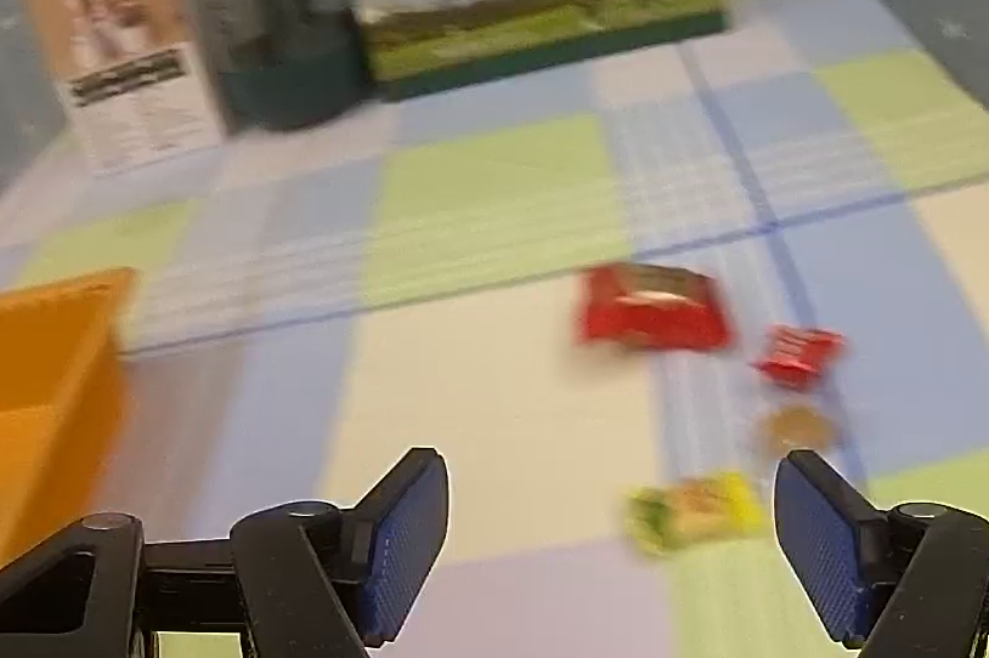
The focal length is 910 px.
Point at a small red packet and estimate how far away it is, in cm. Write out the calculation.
Location: (644, 307)
Endpoints: (583, 299), (725, 313)
Span in the image = √((725 − 583)² + (313 − 299)²) = 143 px
True span ≈ 6.3 cm
Distance = focal length × true span / span in the image = 910 × 6.3 / 143 = 40.1 cm
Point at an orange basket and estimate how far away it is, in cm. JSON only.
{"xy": [3, 395], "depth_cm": 44.5}
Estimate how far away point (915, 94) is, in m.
0.56
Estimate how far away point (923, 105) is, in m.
0.54
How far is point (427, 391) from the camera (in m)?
0.42
